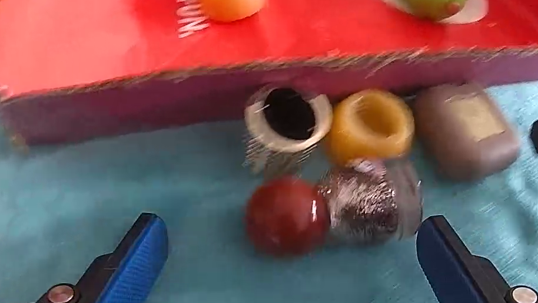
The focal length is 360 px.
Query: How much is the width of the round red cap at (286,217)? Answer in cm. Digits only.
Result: 2.5
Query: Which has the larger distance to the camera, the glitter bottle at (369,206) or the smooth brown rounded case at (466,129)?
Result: smooth brown rounded case
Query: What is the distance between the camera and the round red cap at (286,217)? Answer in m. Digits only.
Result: 0.103
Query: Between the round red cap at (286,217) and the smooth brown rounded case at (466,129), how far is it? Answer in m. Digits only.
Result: 0.090
